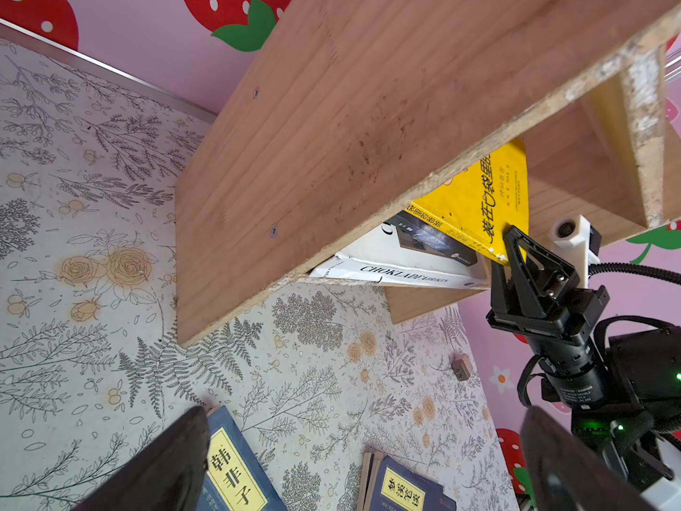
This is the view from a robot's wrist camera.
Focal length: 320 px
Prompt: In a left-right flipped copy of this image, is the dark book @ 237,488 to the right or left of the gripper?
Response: right

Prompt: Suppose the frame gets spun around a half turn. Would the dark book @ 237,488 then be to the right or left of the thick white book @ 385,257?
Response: right

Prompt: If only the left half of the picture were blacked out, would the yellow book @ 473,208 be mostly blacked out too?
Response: no

